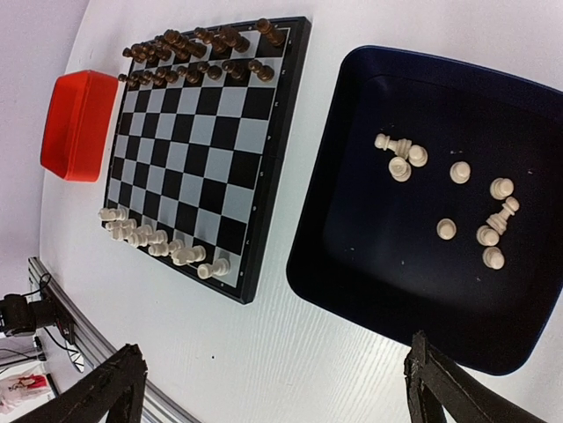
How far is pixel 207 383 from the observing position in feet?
1.091

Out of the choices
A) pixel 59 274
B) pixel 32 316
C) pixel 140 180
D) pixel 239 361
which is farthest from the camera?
pixel 59 274

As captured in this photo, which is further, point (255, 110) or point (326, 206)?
point (255, 110)

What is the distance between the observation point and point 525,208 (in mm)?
173

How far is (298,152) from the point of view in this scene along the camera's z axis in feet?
0.881

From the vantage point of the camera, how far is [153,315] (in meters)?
0.377

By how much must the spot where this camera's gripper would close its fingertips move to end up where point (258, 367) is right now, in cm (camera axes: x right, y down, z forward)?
(-1.8, 11.4, 20.1)

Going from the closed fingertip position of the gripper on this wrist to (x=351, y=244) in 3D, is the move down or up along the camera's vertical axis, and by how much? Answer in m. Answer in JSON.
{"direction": "up", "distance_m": 0.025}

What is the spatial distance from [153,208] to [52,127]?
1.228ft

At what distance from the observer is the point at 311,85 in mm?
261

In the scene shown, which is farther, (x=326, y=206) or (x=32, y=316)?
(x=32, y=316)

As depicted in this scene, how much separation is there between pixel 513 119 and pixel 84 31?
0.804 m

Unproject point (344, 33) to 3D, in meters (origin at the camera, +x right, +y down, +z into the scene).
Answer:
(0.064, -0.166, 0.243)

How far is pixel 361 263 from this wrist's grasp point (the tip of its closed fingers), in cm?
16.4

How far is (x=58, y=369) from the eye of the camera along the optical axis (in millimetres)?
612

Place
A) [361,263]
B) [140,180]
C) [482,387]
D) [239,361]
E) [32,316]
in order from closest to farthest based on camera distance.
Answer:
[482,387] → [361,263] → [239,361] → [140,180] → [32,316]

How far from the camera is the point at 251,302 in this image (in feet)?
0.970

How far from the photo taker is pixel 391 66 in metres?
0.199

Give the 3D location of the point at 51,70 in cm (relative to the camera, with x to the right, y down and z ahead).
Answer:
(-55.3, -34.8, 55.0)

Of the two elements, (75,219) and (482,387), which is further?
(75,219)

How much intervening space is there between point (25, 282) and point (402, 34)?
954 millimetres

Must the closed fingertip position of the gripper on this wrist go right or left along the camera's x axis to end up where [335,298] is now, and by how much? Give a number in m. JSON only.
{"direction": "right", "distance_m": 0.046}

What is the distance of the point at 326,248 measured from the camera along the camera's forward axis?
254 millimetres

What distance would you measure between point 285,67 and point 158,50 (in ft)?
0.597

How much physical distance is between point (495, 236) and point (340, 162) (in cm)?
13.6

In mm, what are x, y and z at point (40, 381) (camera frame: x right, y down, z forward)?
(-721, 520, 634)

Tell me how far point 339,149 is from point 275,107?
2.91 inches
